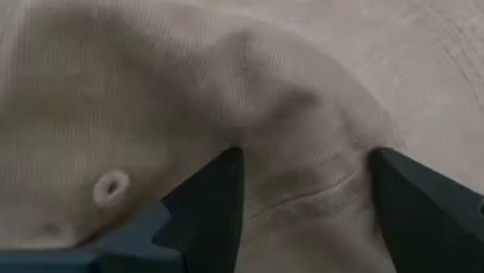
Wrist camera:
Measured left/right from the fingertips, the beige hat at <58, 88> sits 58 mm to the left.
